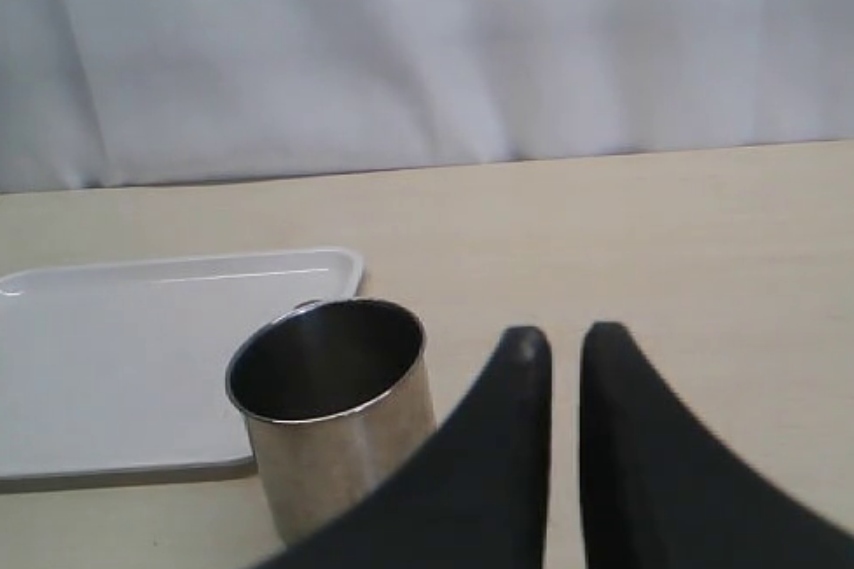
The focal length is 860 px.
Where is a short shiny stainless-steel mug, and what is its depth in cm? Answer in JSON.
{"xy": [330, 383], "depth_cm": 40.9}
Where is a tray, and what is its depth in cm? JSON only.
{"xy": [102, 356], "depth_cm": 51.7}
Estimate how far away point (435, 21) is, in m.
0.672
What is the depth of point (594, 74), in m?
0.687
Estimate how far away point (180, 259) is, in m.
0.599
